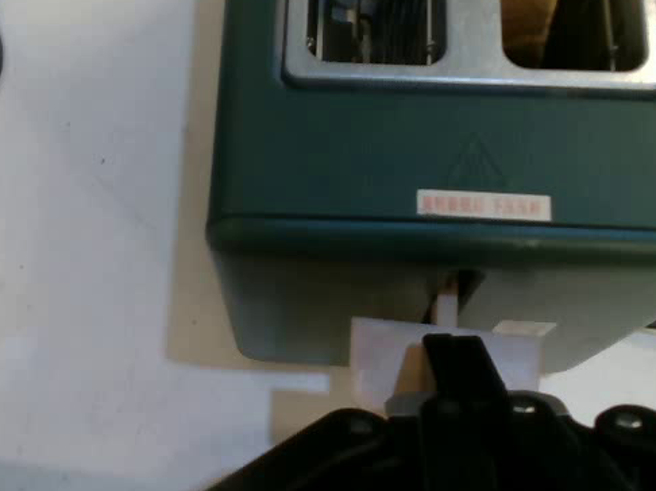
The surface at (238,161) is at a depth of 0.188 m.
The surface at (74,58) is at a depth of 0.375 m.
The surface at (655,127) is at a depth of 0.193 m.
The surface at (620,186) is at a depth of 0.188 m.
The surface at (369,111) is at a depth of 0.192 m.
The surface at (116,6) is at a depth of 0.385 m.
